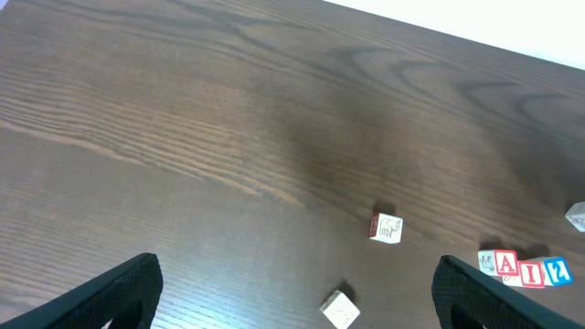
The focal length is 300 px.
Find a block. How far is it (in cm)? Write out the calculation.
Position in the image: (387, 224)
Edge pixels: (371, 224), (400, 232)
Apparent size = √((400 - 371)² + (232 - 224)²) = 30 px
True size ≈ 3.5 cm
Depth = focal length × true size / apparent size = 300 × 3.5 / 30 = 35.0 cm
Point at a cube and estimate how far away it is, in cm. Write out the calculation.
Position in the image: (498, 260)
Edge pixels: (498, 249), (498, 275)
Apparent size = 275 - 249 = 26 px
True size ≈ 3.0 cm
Depth = focal length × true size / apparent size = 300 × 3.0 / 26 = 34.6 cm
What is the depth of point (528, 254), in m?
0.397
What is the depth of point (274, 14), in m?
0.482
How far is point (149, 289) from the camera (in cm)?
8.9
